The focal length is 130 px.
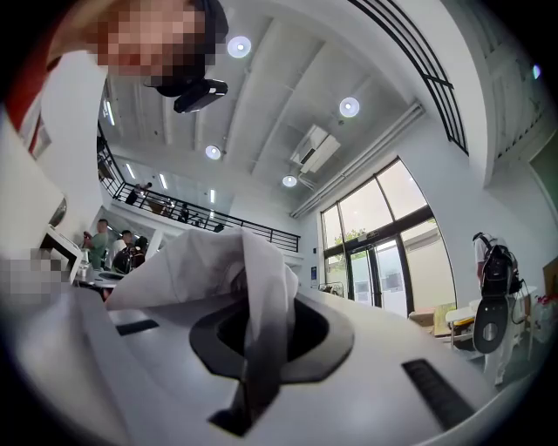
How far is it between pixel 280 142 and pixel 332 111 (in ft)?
7.239

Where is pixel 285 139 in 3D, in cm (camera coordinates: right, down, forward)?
(22.9, -312.0, 455.3)

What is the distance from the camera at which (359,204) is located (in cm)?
396.5

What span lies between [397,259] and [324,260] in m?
2.471

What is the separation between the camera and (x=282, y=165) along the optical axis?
17.981 ft

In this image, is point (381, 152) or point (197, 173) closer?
point (381, 152)

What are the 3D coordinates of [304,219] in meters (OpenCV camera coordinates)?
(1.188, -0.102, 6.119)

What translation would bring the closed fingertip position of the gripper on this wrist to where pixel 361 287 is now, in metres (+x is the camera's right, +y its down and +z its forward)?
(2.349, 1.835, 3.071)

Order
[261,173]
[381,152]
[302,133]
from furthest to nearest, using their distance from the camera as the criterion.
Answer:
[261,173] → [302,133] → [381,152]

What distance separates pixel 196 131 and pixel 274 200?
464.4 cm

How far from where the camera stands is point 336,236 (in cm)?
453.4

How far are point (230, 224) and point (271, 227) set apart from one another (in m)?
1.755

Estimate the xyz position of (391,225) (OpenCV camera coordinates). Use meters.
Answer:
(2.927, 0.104, 2.844)

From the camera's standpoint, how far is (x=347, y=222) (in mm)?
4257

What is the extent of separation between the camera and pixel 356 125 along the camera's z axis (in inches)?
136.61

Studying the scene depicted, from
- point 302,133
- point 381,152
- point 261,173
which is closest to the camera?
point 381,152

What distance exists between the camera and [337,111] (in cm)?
328.7

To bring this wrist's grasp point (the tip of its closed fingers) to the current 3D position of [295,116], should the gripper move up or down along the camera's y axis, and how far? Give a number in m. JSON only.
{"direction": "up", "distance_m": 3.640}

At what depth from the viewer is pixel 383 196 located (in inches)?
127.24

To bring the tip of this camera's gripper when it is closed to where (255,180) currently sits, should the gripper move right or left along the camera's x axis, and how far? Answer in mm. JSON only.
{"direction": "left", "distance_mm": 1231}

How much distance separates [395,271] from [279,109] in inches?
232.50

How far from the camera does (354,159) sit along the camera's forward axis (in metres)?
3.580

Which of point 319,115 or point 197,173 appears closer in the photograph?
point 319,115

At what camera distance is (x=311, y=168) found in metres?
4.550

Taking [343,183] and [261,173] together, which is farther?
[261,173]

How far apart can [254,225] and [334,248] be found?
3274 millimetres

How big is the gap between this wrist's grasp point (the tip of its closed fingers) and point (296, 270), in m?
5.850
